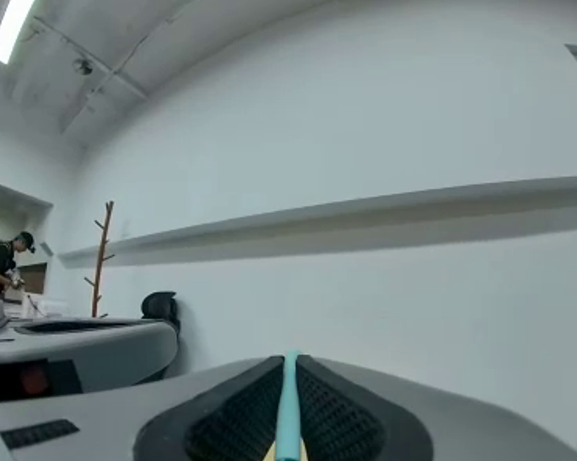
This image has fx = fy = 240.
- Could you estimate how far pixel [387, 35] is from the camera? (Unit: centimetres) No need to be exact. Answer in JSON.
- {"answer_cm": 105}
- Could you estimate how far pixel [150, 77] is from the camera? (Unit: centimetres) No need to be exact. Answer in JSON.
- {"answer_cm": 198}
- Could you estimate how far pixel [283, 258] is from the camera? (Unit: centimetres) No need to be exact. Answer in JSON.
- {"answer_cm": 108}
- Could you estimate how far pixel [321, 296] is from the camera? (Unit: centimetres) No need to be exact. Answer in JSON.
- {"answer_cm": 96}
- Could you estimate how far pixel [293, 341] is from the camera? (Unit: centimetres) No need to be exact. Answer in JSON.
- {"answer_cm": 94}
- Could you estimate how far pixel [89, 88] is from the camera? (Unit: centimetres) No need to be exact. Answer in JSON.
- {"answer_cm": 190}
